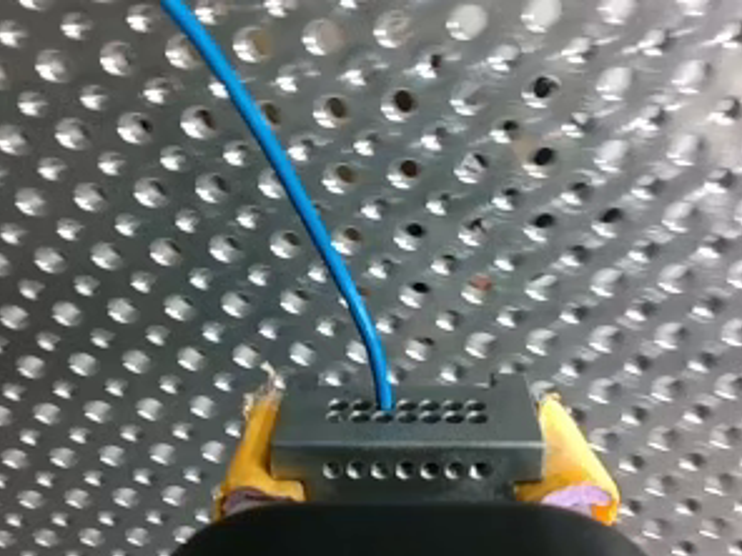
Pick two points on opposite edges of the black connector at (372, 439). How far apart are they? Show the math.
Actual size ≈ 4.1 cm
Edge pixels: (271, 439), (542, 439)
Size in pixels = 542 - 271 = 271 px
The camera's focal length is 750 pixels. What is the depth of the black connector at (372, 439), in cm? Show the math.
Depth = focal length · actual size / size in pixels = 750 · 4.1 / 271 = 11.3 cm
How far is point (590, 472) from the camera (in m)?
0.115
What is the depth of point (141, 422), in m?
0.279
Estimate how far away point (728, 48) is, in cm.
20.3
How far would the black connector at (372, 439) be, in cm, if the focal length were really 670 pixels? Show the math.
Depth = focal length · actual size / size in pixels = 670 · 4.1 / 271 = 10.1 cm
